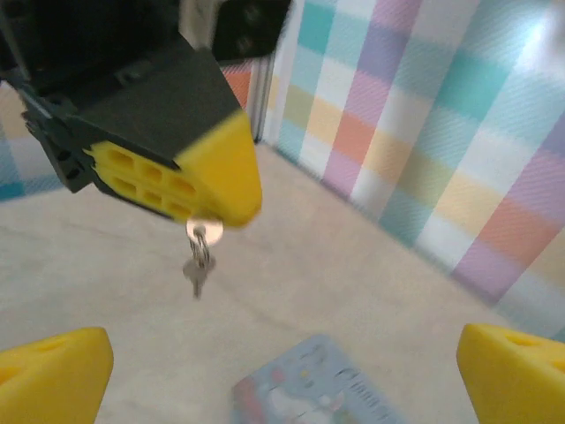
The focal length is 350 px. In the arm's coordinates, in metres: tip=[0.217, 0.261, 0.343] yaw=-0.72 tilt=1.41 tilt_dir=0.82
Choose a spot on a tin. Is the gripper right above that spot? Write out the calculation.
Tin: at (309, 393)
Going straight down, the gripper lands: below the picture
Error right in the picture ≈ 0.078 m
Error up in the picture ≈ 0.120 m
Picture right, in the arm's axes = (cos(yaw), sin(yaw)) = (cos(-0.72), sin(-0.72)) = (0.752, -0.659)
Picture up, in the arm's axes = (-sin(yaw), cos(yaw)) = (0.659, 0.752)
Move = error right * picture right + error up * picture up = 0.078 * (0.752, -0.659) + 0.120 * (0.659, 0.752) = (0.138, 0.039) m
New position = tip + move = (0.217, 0.261) + (0.138, 0.039) = (0.355, 0.300) m
Distance to move = sqrt(0.138^2 + 0.039^2) = 0.143 m
Lined up (within 0.02 m)? 0.143 >= 0.02, so no
